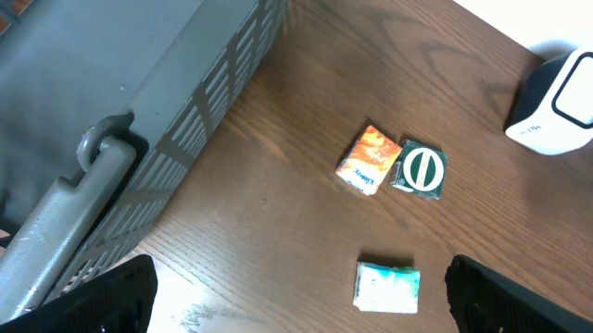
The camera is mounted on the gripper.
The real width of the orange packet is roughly 5.3 centimeters.
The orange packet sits 36.9 centimeters from the camera.
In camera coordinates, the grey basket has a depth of 17.5 centimeters.
